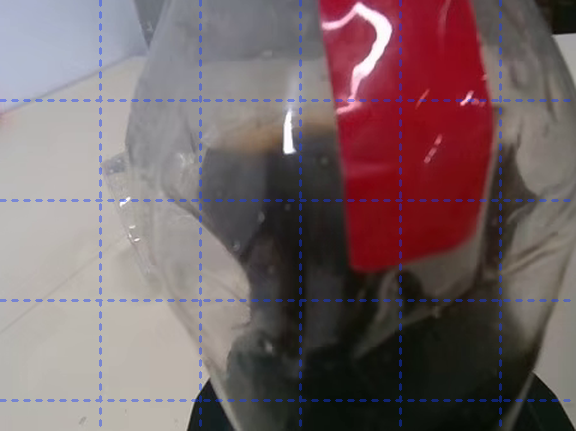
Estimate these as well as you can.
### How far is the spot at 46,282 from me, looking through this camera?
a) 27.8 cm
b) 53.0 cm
a

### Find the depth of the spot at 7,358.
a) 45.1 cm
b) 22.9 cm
b

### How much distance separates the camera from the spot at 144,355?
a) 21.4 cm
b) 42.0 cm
a

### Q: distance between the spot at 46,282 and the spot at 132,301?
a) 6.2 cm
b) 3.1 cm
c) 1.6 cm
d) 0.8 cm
a

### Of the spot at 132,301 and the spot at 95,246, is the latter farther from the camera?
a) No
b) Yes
b

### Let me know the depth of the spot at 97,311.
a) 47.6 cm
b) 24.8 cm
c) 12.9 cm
b

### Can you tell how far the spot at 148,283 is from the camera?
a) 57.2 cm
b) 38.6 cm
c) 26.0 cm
c

